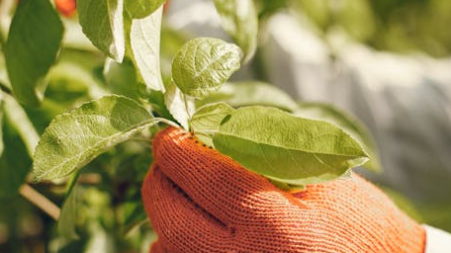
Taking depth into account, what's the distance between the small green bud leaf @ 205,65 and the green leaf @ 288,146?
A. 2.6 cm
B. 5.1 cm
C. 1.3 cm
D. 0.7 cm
B
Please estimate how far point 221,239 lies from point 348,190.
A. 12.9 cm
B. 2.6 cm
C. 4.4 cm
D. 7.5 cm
D
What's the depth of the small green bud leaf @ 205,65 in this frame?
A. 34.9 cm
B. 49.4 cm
B
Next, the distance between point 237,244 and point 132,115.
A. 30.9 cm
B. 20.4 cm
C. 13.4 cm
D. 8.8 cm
D
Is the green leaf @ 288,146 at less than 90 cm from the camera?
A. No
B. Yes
B
